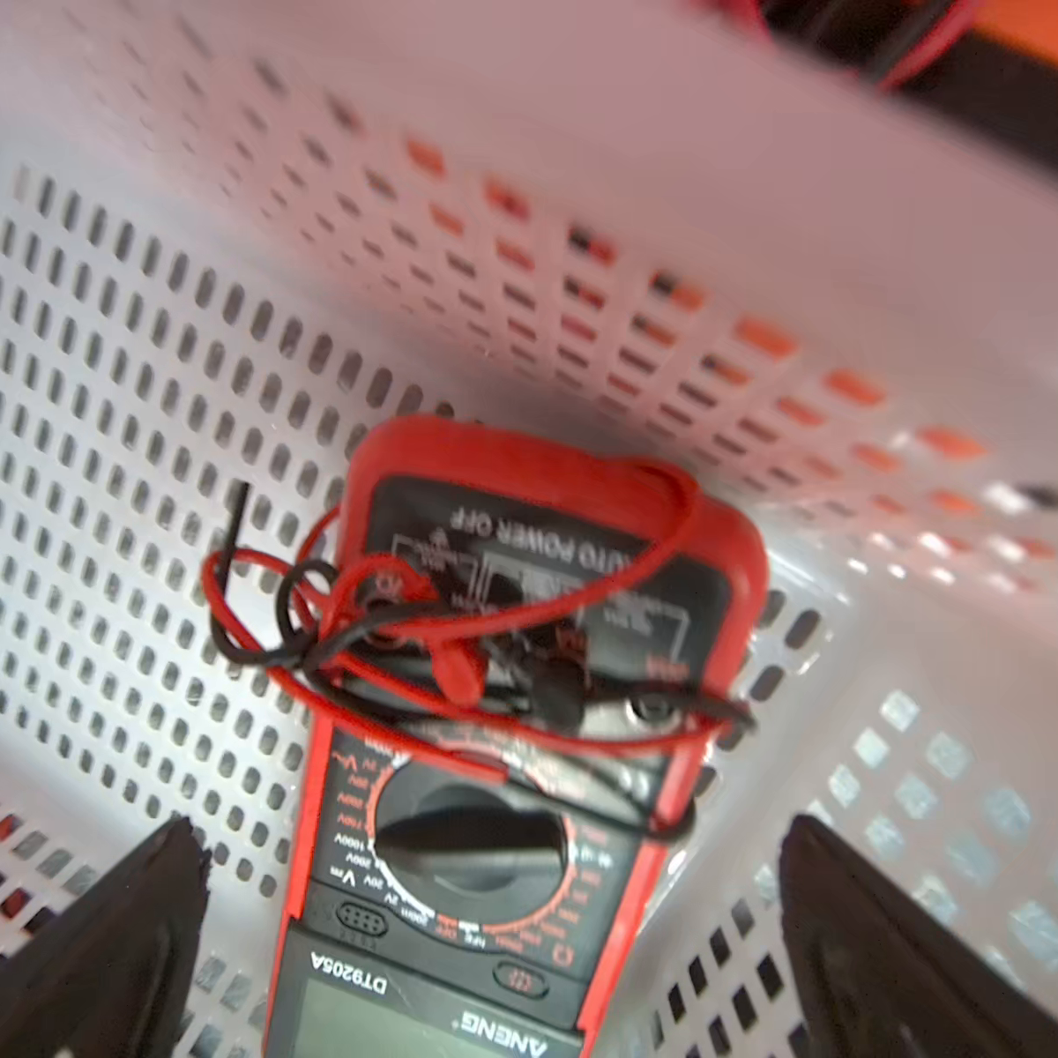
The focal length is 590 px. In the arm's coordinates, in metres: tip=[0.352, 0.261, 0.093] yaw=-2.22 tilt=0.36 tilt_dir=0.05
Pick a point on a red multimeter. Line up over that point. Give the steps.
Red multimeter: at (465, 953)
Going straight down, the gripper lands at: (523, 741)
Gap right in the picture ~ -0.014 m
Gap up in the picture ~ -0.057 m
Picture right, in the arm's axes = (cos(yaw), sin(yaw)) = (cos(-2.22), sin(-2.22)) = (-0.605, -0.797)
Picture up, in the arm's axes = (-sin(yaw), cos(yaw)) = (0.797, -0.605)
Move = gap right * picture right + gap up * picture up = -0.014 * (-0.605, -0.797) + (-0.057) * (0.797, -0.605) = (-0.037, 0.046) m
New position = tip + move = (0.352, 0.261) + (-0.037, 0.046) = (0.315, 0.307) m
Length of the move = sqrt((-0.037)**2 + 0.046**2) = 0.059 m
Lined up before moving (within 0.02 m)? 0.059 >= 0.02, so no
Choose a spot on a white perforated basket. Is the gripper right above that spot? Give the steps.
White perforated basket: at (65, 262)
Going straight down, the gripper lands at: (523, 741)
Gap right in the picture ~ -0.151 m
Gap up in the picture ~ 0.104 m
Picture right, in the arm's axes = (cos(yaw), sin(yaw)) = (cos(-2.22), sin(-2.22)) = (-0.605, -0.797)
Picture up, in the arm's axes = (-sin(yaw), cos(yaw)) = (0.797, -0.605)
Move = gap right * picture right + gap up * picture up = -0.151 * (-0.605, -0.797) + 0.104 * (0.797, -0.605) = (0.174, 0.057) m
New position = tip + move = (0.352, 0.261) + (0.174, 0.057) = (0.526, 0.318) m
Length of the move = sqrt(0.174**2 + 0.057**2) = 0.183 m
Lined up (within 0.02 m)? 0.183 >= 0.02, so no
